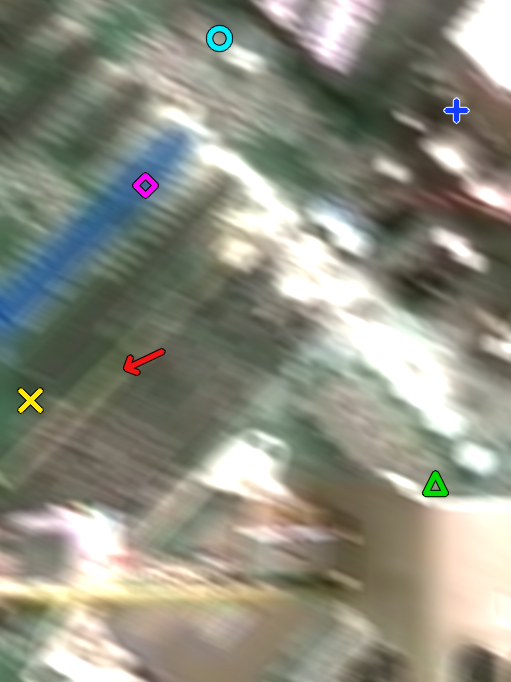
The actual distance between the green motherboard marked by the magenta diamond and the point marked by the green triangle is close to 13 cm.
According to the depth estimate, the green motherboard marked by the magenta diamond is 33 cm from the camera.
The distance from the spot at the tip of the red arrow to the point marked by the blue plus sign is 13 cm.
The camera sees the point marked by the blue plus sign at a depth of 34 cm.
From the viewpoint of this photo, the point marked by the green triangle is 34 cm away.
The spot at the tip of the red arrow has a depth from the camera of 33 cm.
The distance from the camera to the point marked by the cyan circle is 35 cm.
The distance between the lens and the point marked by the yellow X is 33 cm.
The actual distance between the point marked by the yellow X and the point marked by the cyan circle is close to 13 cm.
